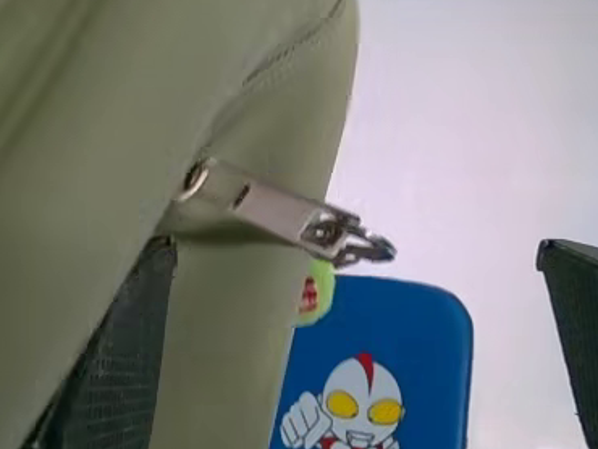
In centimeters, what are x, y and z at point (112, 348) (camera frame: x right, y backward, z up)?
(-2.2, -7.3, -1.4)

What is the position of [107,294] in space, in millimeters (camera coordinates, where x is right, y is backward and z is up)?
(-21, -69, -8)

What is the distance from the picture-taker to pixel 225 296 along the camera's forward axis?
0.372 ft

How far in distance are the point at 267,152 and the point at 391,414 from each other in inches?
16.22

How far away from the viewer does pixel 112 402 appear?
7.4cm

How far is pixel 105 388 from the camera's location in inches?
2.80

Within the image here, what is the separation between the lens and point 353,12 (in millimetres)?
123

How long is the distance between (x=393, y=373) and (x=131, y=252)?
453mm

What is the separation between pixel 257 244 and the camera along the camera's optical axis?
0.377ft

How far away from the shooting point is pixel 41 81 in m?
0.066

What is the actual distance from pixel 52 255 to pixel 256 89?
0.051 meters

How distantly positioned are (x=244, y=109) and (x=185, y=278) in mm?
31

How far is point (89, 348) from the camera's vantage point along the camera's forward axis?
67 millimetres

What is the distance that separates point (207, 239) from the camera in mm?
111

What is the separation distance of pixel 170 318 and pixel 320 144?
42mm

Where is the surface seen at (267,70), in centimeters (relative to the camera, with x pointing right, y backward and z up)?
(-0.5, -10.3, 2.5)

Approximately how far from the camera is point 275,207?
0.356 feet
